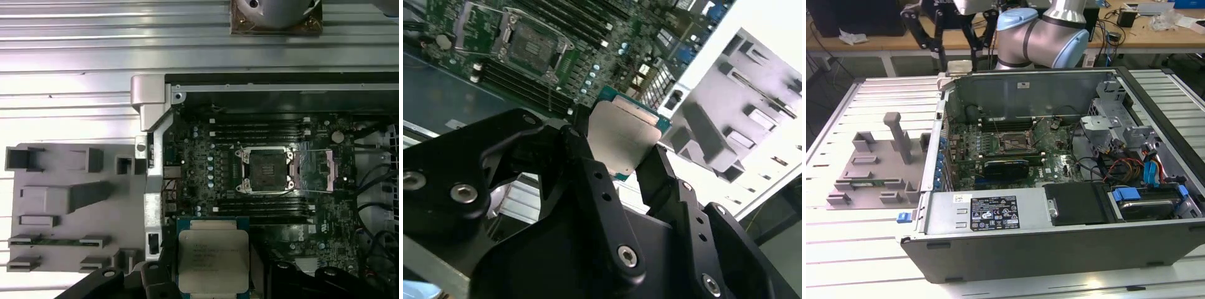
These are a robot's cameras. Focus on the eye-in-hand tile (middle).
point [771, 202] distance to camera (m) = 1.614
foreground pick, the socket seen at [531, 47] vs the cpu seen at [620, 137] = cpu
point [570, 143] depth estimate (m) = 0.103
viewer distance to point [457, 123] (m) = 0.299
